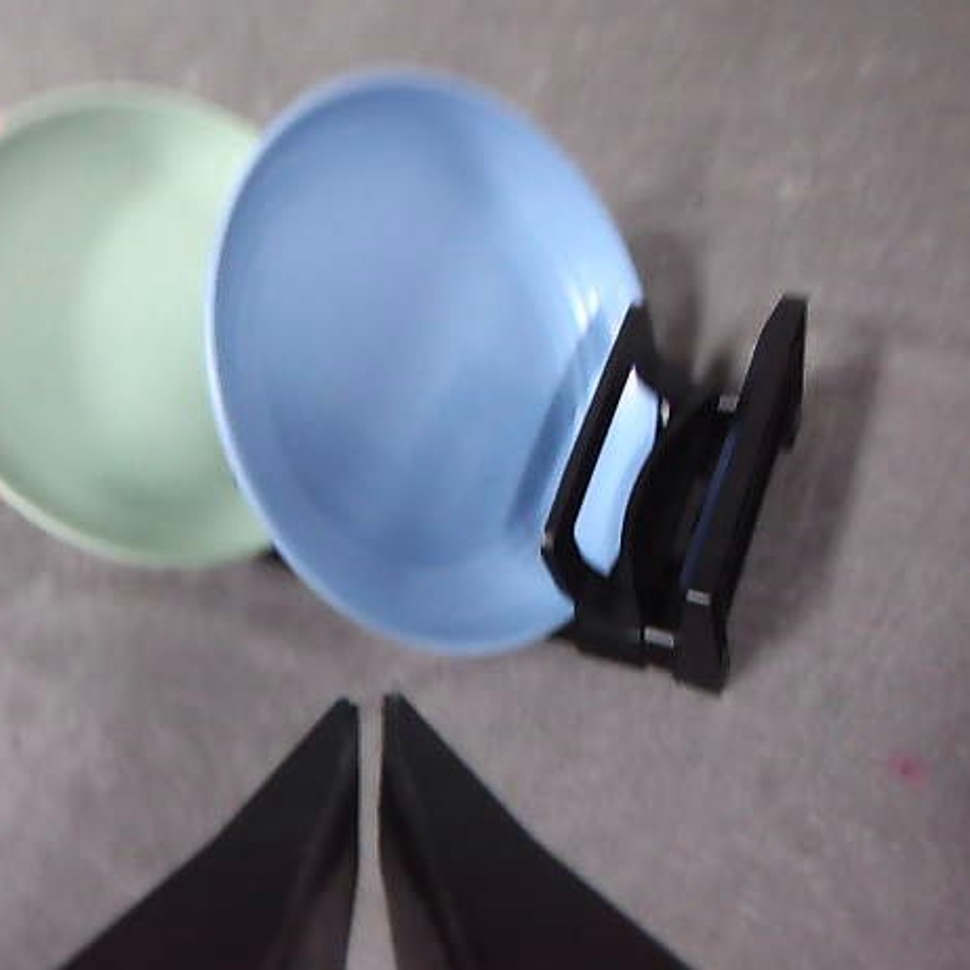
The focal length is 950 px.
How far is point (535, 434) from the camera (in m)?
0.376
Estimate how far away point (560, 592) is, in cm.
32.2
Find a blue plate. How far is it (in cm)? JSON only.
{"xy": [426, 285], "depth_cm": 35.7}
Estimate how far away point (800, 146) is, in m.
0.442
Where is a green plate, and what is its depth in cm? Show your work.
Location: (66, 251)
Edge pixels: (80, 90), (95, 553)
Size in pixels = √((95 − 80)² + (553 − 90)²) = 463 px
Real size ≈ 18.4 cm
Depth = focal length × real size ÷ size in pixels = 950 × 18.4 ÷ 463 = 37.8 cm
